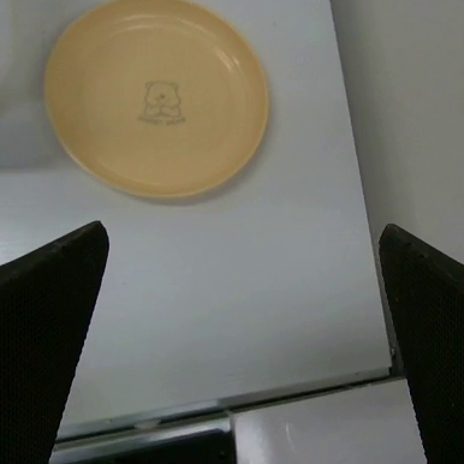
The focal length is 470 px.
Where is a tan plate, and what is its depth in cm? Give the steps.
Location: (158, 91)
Endpoints: (46, 96), (267, 96)
Size in the image = 267 - 46 = 221 px
Real size ≈ 20.2 cm
Depth = focal length · real size / size in the image = 470 · 20.2 / 221 = 43.0 cm
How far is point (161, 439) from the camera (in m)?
0.370
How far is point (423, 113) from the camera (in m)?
0.441
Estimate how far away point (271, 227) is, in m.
0.447
